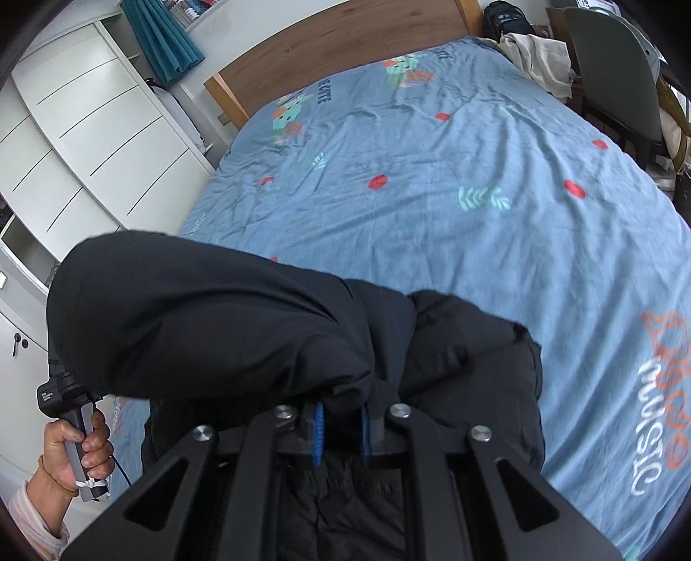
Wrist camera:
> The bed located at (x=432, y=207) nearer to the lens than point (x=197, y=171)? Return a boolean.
True
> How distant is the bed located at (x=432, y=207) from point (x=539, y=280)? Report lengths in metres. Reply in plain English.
A straight line from point (x=539, y=280) to the bed located at (x=432, y=207) would be 0.200m long.
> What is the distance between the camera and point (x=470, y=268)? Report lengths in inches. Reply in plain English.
Relative to the camera, point (x=470, y=268) sits at a depth of 11.9in.
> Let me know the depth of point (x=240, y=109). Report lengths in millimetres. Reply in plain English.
Point (x=240, y=109) appears at a camera distance of 1259mm.
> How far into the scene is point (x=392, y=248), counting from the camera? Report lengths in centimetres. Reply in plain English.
The estimated depth of point (x=392, y=248) from the camera is 37.7cm.
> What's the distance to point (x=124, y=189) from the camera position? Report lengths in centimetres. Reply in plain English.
Point (x=124, y=189) sits 89.4cm from the camera.
